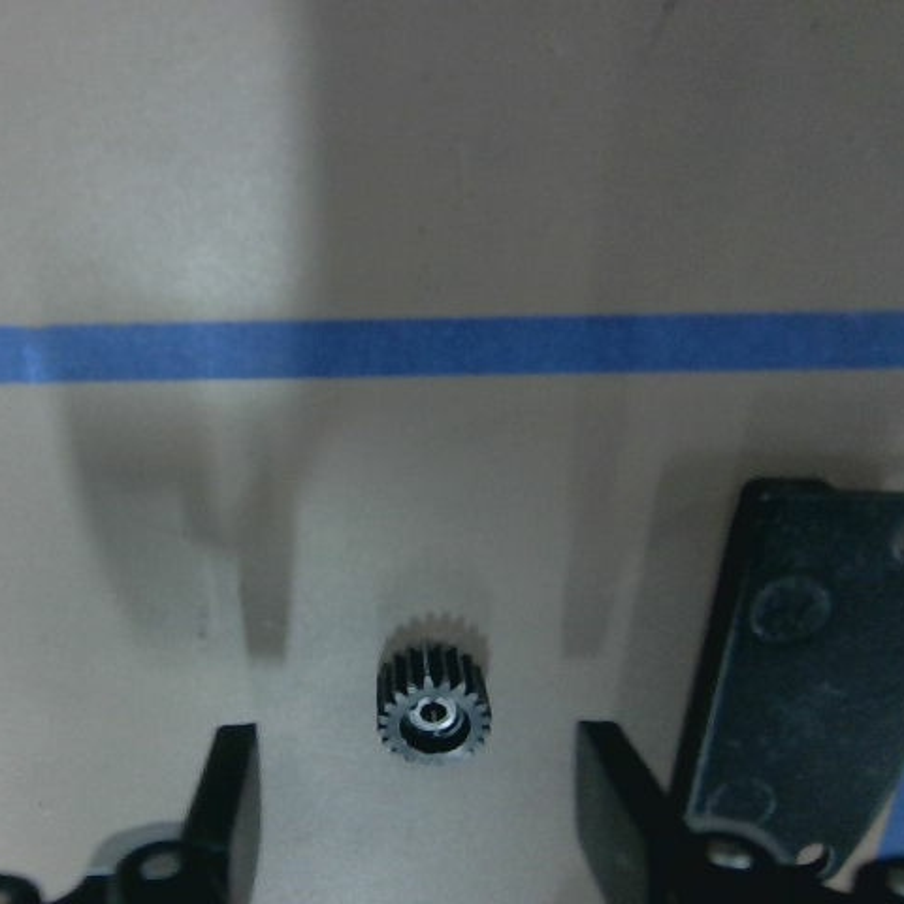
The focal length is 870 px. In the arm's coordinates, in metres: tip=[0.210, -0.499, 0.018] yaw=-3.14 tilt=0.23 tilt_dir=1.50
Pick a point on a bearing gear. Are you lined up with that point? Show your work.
Bearing gear: pixel (432, 701)
Where the gripper would land: (413, 742)
Gap right in the image: about 0.004 m
Gap up in the image: about 0.008 m
Image right, in the arm's axes = (cos(yaw), sin(yaw)) = (cos(-3.14), sin(-3.14)) = (-1.000, -0.002)
Image up, in the arm's axes = (-sin(yaw), cos(yaw)) = (0.002, -1.000)
Move = gap right * image right + gap up * image up = 0.004 * (-1.000, -0.002) + 0.008 * (0.002, -1.000) = (-0.004, -0.008) m
Target = tip + move = (0.210, -0.499) + (-0.004, -0.008) = (0.206, -0.507) m
Length of the move = sqrt((-0.004)^2 + (-0.008)^2) = 0.009 m
Lined up (within 0.02 m)? 0.009 < 0.02, so yes
